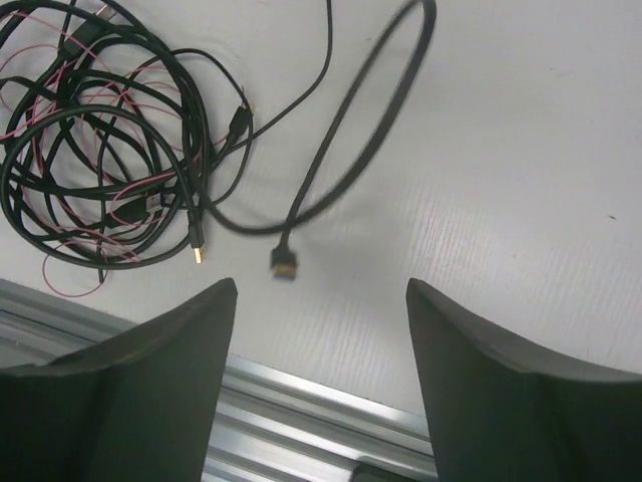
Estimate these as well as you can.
How far back is the spot at pixel [555, 160] relative to the spot at pixel [512, 435], as seen by the camera? A rough figure will do. Answer: 220mm
camera to the spot at pixel [619, 210] distance pls
A rough figure will do. Answer: 284mm
Estimate depth: the spot at pixel [346, 85]. A rough figure will do. Answer: 296mm
Can you tell if the spot at pixel [106, 76] is more than 200mm away from the camera? (yes/no) Answer: Yes
Tell me the distance from the viewpoint to the spot at pixel [319, 98]. A rough figure will do. Answer: 299mm
Camera-to-spot at pixel [104, 218] range? A rough figure will do. Answer: 298mm
how far the spot at pixel [104, 218] from the spot at pixel [619, 210]
A rough figure will do. Answer: 388mm
